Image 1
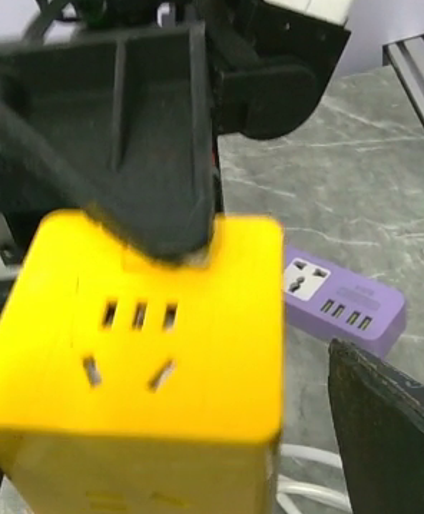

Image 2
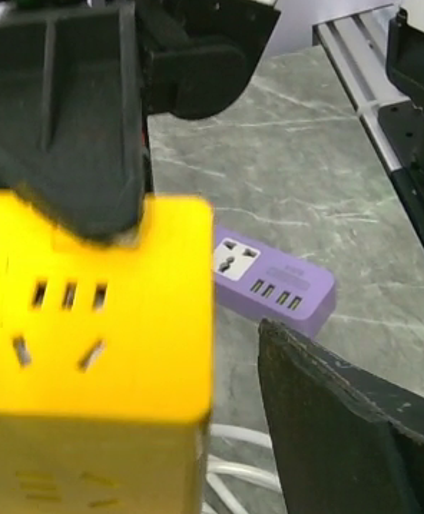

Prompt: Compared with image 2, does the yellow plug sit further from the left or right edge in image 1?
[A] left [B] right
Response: A

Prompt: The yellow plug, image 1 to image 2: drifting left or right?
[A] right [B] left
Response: B

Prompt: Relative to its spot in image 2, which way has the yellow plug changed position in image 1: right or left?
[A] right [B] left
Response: A

